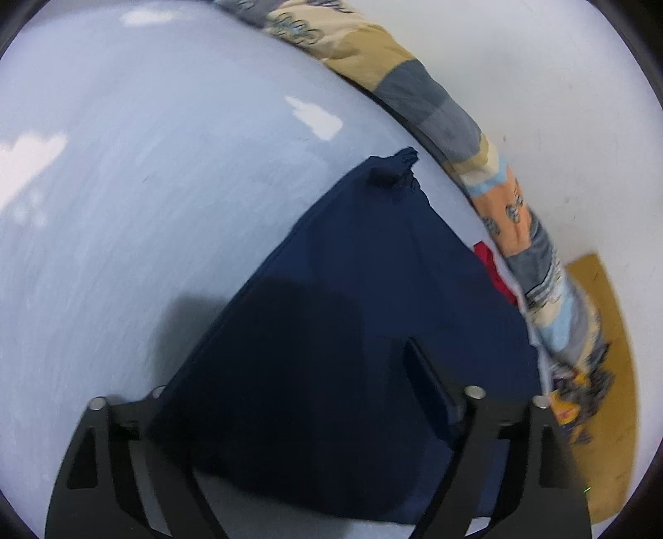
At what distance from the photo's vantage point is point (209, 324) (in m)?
0.118

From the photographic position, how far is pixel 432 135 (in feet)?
1.297

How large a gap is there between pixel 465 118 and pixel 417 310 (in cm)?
42.5

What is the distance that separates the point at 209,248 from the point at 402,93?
1.419 ft

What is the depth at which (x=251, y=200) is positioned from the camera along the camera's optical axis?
0.162m

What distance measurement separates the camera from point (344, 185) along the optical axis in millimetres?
191

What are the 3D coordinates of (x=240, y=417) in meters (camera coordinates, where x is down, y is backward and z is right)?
(0.061, -0.089, -0.033)

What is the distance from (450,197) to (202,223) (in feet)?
1.388

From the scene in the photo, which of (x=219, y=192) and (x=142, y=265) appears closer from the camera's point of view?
(x=142, y=265)

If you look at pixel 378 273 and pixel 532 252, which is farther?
pixel 532 252

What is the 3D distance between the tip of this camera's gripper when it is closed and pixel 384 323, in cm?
4.6

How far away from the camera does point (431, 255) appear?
0.226 meters

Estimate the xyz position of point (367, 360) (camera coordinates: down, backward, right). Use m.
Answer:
(0.050, -0.133, 0.026)

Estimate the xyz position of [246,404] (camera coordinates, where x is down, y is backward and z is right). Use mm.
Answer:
(56, -92, -30)

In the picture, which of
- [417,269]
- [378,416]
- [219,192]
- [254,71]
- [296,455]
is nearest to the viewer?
[296,455]

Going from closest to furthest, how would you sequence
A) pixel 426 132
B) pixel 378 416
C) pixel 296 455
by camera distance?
pixel 296 455, pixel 378 416, pixel 426 132

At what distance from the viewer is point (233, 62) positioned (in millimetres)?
225

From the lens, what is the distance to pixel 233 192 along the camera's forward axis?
157 mm

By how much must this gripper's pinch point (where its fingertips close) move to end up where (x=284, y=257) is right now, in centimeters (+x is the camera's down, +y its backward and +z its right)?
(-4.2, -0.9, -1.9)

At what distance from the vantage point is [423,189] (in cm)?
34.4

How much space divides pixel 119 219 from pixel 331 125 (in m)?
0.252

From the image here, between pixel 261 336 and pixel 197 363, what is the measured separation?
0.032 metres

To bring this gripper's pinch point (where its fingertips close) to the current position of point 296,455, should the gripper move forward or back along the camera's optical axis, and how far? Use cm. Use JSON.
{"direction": "back", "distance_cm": 4.1}

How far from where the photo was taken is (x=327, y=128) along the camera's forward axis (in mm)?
260

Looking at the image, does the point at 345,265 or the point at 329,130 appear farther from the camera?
the point at 329,130

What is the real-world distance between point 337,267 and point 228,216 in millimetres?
75

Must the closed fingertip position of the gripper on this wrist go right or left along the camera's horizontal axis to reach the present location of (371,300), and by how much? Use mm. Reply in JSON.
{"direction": "right", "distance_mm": 32}
